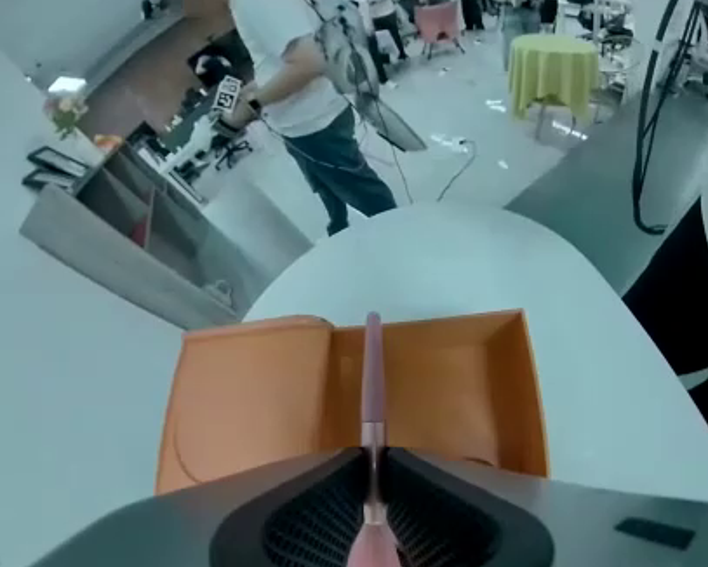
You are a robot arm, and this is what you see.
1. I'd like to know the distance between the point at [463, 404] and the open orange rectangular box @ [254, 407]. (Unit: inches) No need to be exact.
5 in.
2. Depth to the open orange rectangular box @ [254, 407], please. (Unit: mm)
149 mm.
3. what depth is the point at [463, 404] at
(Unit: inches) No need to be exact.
6 in.
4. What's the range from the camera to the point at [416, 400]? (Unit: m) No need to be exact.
0.17 m.
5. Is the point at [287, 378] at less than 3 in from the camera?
No.
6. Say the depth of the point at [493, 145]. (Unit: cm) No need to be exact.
202 cm.
